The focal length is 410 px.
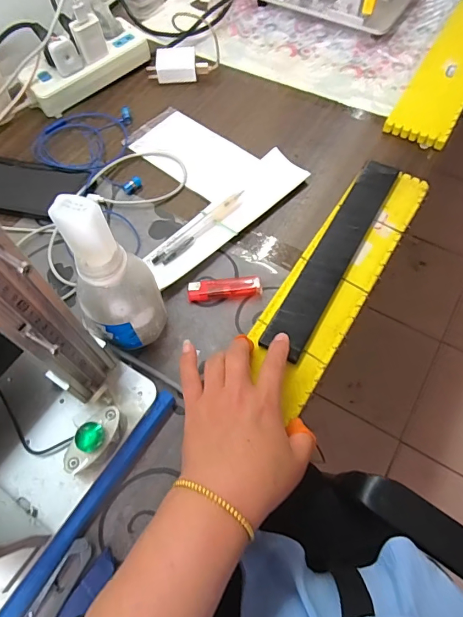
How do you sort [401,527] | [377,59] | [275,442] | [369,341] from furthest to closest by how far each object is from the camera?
1. [369,341]
2. [377,59]
3. [401,527]
4. [275,442]

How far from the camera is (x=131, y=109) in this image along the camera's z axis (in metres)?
0.603

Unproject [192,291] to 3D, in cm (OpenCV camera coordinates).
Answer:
(-4.2, -1.8, 43.3)

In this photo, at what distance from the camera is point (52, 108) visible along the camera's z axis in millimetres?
587

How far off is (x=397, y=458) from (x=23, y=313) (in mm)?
974

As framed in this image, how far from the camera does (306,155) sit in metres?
0.541

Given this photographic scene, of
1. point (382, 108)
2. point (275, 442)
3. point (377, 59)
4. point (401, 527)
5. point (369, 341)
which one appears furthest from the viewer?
point (369, 341)

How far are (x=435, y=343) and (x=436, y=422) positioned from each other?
0.208 meters

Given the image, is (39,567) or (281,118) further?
(281,118)

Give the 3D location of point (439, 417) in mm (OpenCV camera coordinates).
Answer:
(513, 270, 1009)

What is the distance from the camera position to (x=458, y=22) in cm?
64.9

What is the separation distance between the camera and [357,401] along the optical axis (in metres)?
1.036

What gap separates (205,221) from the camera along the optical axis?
48.1 centimetres

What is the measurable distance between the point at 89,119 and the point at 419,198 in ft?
1.530

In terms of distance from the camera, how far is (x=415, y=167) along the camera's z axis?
20.67 inches

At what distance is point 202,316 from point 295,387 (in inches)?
4.88

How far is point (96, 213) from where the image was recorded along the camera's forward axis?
0.277 meters

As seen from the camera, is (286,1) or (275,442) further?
(286,1)

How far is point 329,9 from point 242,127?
289 mm

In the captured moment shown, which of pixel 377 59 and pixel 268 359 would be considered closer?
pixel 268 359

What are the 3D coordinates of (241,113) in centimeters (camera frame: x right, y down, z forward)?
(1.4, -27.7, 58.0)

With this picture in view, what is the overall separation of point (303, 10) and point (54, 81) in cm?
42.4

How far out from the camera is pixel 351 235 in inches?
17.77
